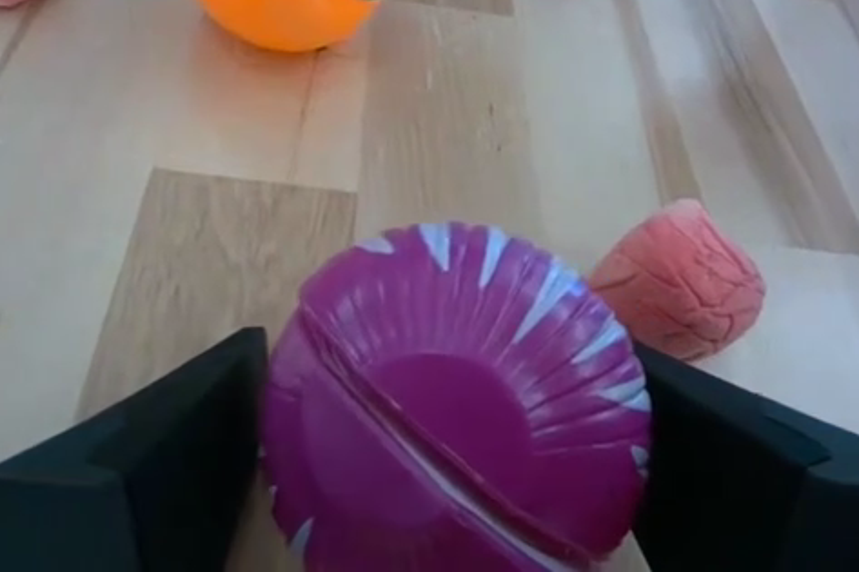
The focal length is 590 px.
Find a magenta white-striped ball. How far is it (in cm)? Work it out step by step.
Position in the image: (456, 398)
Endpoints: (264, 396), (649, 396)
Span in the image = 649 - 264 = 385 px
True span: about 5.0 cm
Depth = focal length * true span / span in the image = 590 * 5.0 / 385 = 7.7 cm
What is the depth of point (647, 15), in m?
0.189
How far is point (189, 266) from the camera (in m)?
0.122
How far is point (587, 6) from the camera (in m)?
0.187
